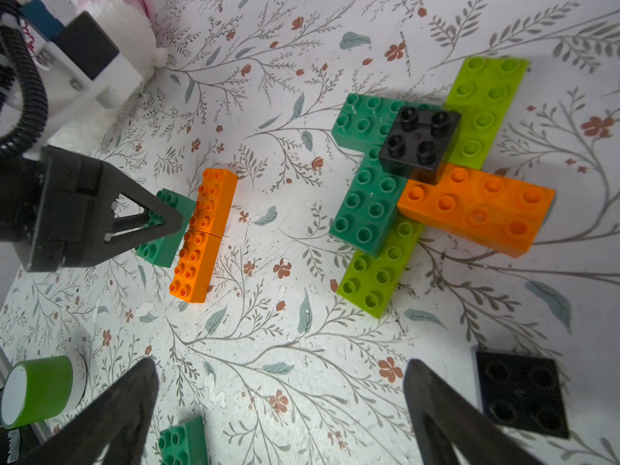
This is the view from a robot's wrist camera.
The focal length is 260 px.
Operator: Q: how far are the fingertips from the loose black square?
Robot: about 12.6 cm
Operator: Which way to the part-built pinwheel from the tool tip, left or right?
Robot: right
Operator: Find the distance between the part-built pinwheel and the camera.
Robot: about 13.8 cm
